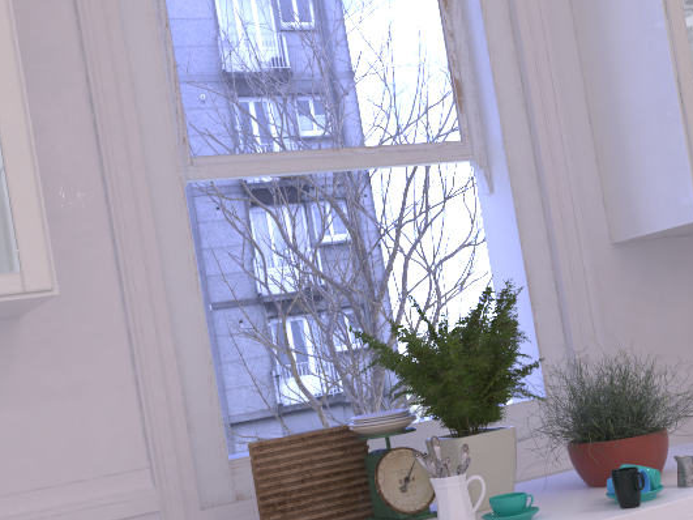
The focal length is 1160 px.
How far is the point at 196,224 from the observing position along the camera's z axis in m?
6.56

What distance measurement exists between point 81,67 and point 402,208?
7.44ft

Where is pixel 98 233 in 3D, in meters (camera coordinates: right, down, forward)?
(-0.61, -0.06, 2.87)

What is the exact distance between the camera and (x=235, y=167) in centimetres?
321

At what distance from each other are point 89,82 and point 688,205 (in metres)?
1.67

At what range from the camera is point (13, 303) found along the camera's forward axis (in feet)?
8.05

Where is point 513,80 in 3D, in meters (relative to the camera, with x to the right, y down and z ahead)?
(0.51, -0.54, 3.55)

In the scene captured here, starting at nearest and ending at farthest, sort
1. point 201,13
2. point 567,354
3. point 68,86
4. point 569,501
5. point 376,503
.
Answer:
point 569,501 < point 376,503 < point 68,86 < point 201,13 < point 567,354

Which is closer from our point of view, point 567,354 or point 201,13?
point 201,13

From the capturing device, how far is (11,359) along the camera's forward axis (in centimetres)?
273

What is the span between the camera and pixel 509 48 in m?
3.56

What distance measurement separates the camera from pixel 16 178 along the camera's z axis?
94.8 inches

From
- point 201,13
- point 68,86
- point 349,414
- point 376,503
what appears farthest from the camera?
point 349,414

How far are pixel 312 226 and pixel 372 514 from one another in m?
4.22

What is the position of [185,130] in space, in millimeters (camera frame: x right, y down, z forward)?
(-430, -346, 3165)

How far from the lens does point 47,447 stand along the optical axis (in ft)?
8.96

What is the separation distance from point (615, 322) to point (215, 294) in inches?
133

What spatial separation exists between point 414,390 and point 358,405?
103 inches

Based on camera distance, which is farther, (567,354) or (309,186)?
(309,186)

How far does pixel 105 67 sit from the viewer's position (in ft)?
9.64

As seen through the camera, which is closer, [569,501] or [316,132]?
[569,501]

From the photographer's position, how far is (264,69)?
3307mm

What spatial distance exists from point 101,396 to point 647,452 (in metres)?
1.30
